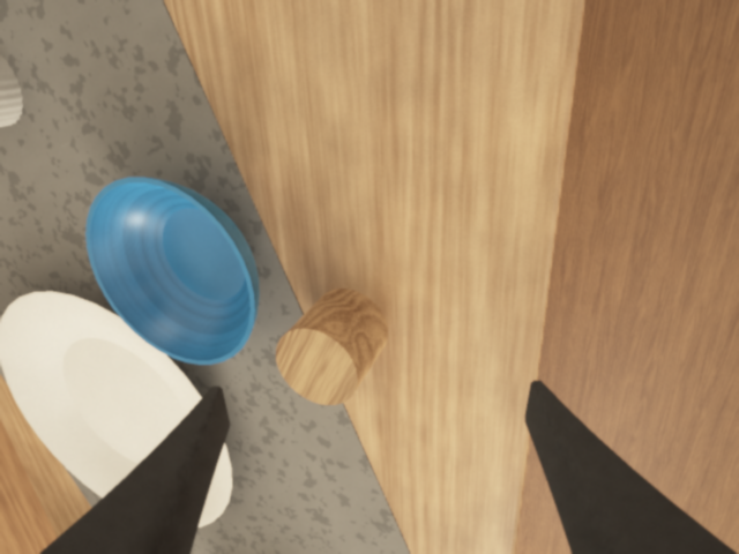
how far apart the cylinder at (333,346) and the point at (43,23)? It comes to 25.6 cm.
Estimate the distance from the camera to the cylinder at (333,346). Somewhere near 26.0 cm.
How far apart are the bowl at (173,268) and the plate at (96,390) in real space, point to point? It's about 18.4 cm.
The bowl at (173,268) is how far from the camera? Close to 34.0 cm.
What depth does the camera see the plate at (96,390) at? The plate at (96,390) sits about 44.4 cm away.
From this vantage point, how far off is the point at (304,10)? Depth: 23.8 cm.
